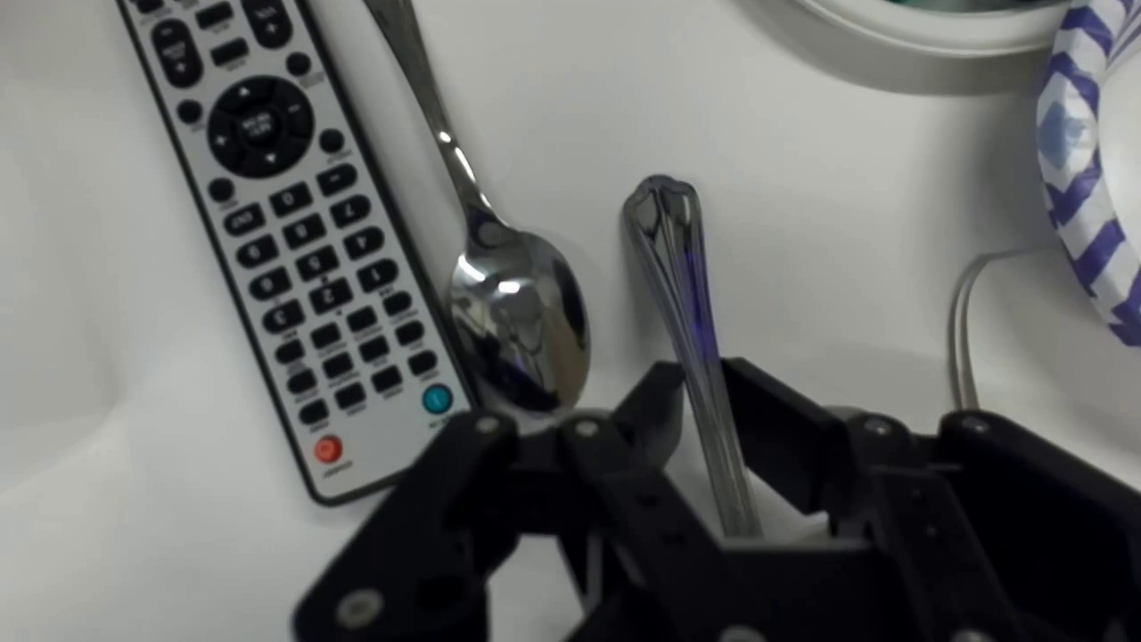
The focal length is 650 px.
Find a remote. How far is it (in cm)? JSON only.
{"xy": [334, 297], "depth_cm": 17.2}
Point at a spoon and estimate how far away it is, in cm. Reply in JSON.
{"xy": [517, 308], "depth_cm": 16.8}
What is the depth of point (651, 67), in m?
0.202
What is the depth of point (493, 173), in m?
0.198
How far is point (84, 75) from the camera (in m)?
0.204
